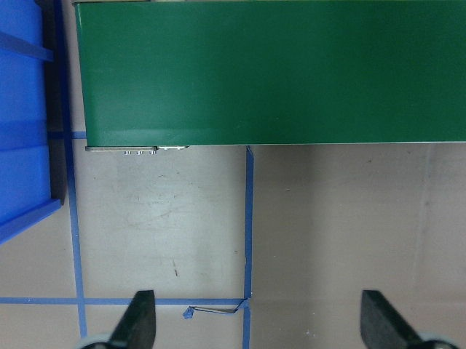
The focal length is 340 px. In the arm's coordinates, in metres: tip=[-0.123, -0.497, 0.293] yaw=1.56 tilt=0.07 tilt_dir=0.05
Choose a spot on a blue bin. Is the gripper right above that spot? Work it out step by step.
Blue bin: at (26, 203)
Spot straight below the gripper: (243, 180)
Error right in the image: about -0.252 m
Error up in the image: about -0.012 m
Image right, in the arm's axes = (cos(yaw), sin(yaw)) = (cos(1.56), sin(1.56)) = (0.011, 1.000)
Image up, in the arm's axes = (-sin(yaw), cos(yaw)) = (-1.000, 0.011)
Move = error right * image right + error up * image up = -0.252 * (0.011, 1.000) + (-0.012) * (-1.000, 0.011) = (0.009, -0.252) m
Goal = tip + move = (-0.123, -0.497) + (0.009, -0.252) = (-0.114, -0.749) m
Distance to move = sqrt(0.009^2 + (-0.252)^2) = 0.252 m
Lined up (within 0.02 m)? 0.252 >= 0.02, so no
